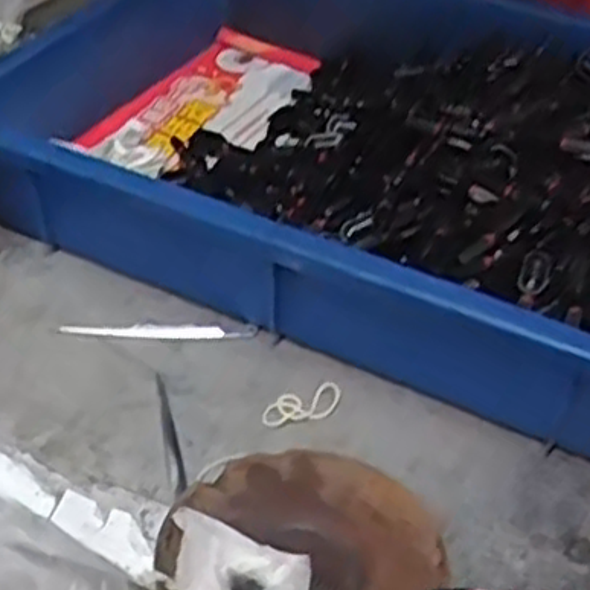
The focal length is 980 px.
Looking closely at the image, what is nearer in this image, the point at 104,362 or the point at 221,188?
the point at 104,362

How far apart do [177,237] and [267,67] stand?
0.278m

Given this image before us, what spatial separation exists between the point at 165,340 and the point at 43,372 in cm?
6.5

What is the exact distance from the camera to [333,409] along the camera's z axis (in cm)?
47.6

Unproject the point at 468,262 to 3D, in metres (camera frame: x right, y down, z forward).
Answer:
(0.085, -0.015, 0.491)

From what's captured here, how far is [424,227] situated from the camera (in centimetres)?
51.1

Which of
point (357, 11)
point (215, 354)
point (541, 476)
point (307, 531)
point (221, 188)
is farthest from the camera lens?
point (357, 11)

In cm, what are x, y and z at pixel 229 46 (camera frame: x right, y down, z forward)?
(-4.8, -17.8, 74.8)

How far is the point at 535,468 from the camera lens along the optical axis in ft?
1.508

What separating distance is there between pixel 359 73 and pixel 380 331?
0.285 metres

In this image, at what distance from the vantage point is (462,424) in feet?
1.557

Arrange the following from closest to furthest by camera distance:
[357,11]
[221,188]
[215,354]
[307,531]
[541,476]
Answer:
1. [307,531]
2. [541,476]
3. [215,354]
4. [221,188]
5. [357,11]

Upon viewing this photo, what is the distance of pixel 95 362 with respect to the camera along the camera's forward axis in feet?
1.633

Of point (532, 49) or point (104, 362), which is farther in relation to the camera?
point (532, 49)

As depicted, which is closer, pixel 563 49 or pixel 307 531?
pixel 307 531

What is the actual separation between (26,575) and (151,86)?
0.438 metres

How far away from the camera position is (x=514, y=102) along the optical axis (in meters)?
0.575

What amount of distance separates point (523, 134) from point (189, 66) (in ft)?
0.936

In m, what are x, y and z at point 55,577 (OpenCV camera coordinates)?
(-0.087, 0.102, 0.343)

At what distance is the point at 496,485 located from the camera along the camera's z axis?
454mm

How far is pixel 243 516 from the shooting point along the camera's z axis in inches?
16.38

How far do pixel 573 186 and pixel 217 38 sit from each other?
33.8 cm

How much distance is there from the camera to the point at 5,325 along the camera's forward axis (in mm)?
519
